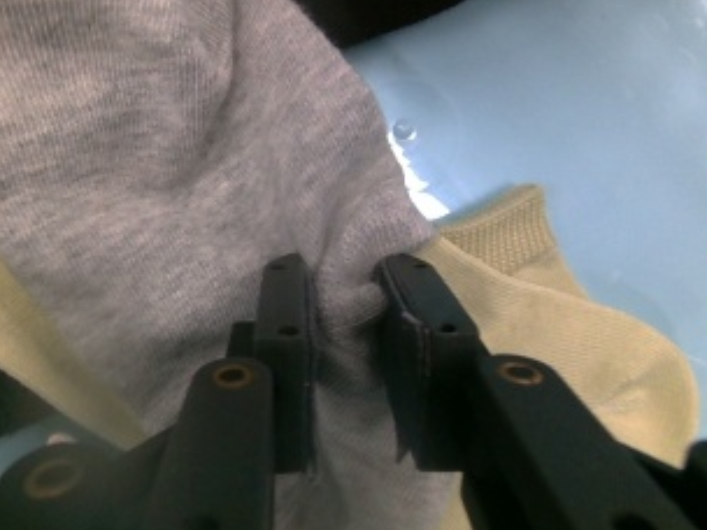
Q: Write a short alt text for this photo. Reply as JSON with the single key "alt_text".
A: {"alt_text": "Black gripper jaws around grey knitted fabric, with pale yellow fabric nearby on a shiny light blue surface."}
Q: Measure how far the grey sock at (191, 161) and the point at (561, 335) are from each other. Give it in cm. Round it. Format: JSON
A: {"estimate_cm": 9}
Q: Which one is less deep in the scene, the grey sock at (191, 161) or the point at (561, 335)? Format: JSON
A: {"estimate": "grey sock"}
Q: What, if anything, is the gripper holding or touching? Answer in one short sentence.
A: The gripper's jaws are around a bunched part of the grey knitted fabric.
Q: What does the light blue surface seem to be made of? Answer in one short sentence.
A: It looks like smooth, shiny plastic.
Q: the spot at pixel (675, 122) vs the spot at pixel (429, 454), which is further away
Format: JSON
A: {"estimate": "spot at pixel (675, 122)"}
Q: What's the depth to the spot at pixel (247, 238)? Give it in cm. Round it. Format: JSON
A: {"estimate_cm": 9}
